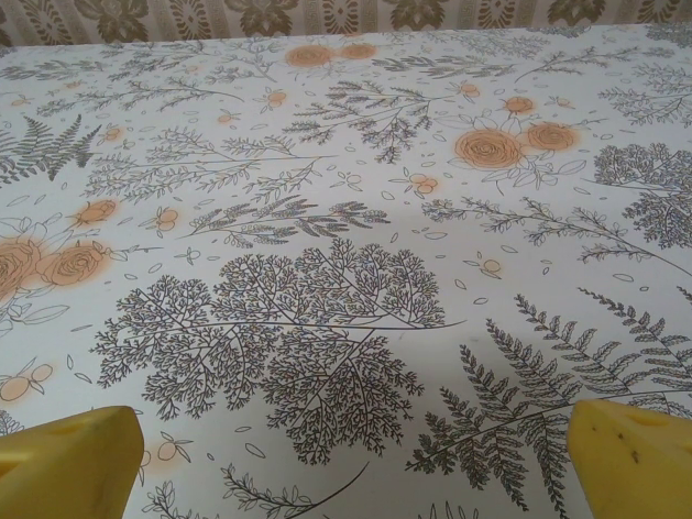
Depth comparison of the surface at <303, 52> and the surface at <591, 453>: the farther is the surface at <303, 52>.
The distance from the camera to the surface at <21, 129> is 12.3 in.
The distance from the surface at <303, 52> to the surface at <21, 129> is 8.7 in.
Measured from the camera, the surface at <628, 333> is 7.0 in away.
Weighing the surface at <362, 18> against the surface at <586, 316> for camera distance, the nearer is the surface at <586, 316>.
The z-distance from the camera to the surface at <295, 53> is 14.2 in.
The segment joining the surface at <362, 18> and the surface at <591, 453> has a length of 16.0 in.
